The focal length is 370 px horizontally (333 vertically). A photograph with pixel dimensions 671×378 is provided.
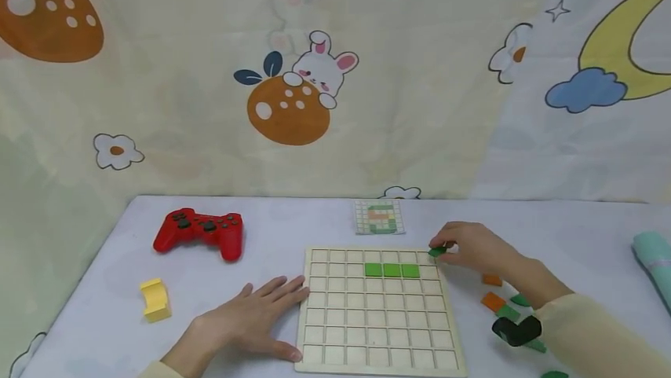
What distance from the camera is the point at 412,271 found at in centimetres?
58.8

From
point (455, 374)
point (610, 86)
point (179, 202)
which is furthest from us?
point (179, 202)

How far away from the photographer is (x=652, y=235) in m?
0.614

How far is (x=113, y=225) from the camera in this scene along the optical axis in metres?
0.656

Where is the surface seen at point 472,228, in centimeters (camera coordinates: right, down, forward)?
(19.0, 6.0, 51.5)

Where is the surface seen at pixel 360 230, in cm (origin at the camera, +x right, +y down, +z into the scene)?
(4.4, 8.3, 65.4)

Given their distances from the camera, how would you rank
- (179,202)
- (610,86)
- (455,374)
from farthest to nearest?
(179,202) > (610,86) > (455,374)

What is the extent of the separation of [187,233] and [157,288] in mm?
105

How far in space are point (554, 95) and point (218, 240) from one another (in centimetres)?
56.9

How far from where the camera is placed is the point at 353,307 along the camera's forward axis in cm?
54.1

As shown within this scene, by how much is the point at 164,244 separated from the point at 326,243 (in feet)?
0.901

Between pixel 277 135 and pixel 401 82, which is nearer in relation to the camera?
pixel 401 82

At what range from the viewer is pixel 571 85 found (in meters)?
0.542

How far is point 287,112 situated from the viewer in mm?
576

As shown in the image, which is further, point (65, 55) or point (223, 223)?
point (223, 223)

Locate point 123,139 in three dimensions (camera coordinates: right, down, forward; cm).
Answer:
(-36.7, -9.5, 62.1)

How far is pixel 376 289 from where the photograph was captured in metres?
0.562

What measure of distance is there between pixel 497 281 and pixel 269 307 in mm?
348

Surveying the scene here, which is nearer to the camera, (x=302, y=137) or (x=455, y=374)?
(x=455, y=374)

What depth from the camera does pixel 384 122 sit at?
57.0 centimetres

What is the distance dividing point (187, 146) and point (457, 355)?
1.820 ft

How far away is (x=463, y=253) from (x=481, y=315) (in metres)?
0.111

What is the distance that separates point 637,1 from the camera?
1.516 ft
